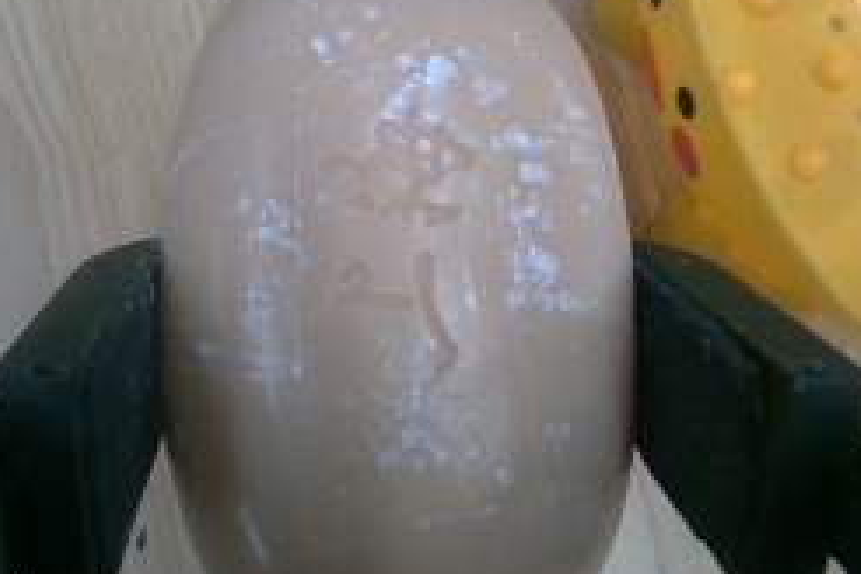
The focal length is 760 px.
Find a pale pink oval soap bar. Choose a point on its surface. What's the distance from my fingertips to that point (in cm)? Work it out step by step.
Where the fingertips would meet: at (391, 299), depth ≈ 11.2 cm
Pale pink oval soap bar: at (397, 243), depth ≈ 7.7 cm
Forward = object depth - fingertip depth = 7.7 - 11.2 = -3.5 cm
Right of the fingertips ≈ -0.2 cm
Down from the fingertips ≈ -0.8 cm
Straight-line distance = sqrt(forward^2 + right^2 + down^2) = sqrt((-3.5)^2 + (-0.2)^2 + (-0.8)^2) = 3.6 cm
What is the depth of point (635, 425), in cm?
8.8
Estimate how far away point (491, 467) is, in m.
0.08
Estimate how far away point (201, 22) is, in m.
0.18
